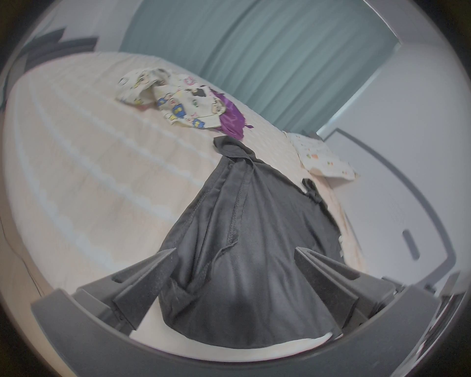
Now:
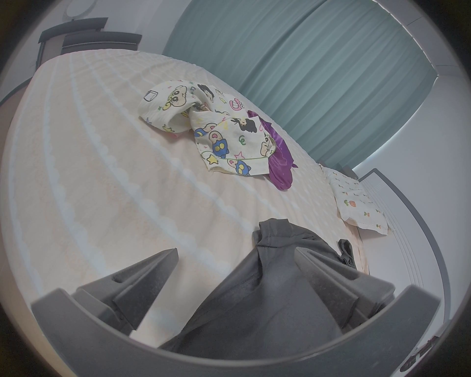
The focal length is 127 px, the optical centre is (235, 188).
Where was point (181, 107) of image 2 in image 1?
[146, 84]
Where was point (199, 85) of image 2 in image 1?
[158, 69]
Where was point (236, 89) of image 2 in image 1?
[193, 72]
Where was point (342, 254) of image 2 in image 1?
[307, 191]
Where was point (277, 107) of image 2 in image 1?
[238, 85]
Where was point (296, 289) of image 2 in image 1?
[254, 198]
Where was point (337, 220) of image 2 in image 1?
[301, 170]
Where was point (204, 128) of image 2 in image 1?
[165, 97]
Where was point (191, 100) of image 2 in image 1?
[153, 79]
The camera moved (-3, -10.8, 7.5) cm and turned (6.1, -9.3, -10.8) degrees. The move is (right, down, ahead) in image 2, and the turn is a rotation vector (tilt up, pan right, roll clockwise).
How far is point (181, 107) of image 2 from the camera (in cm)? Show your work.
In image 1: (146, 84)
Lens distortion: too large to triangulate
Depth ≈ 17.0 cm
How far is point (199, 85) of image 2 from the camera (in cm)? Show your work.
In image 1: (158, 69)
Lens distortion: too large to triangulate
Depth ≈ 19.8 cm
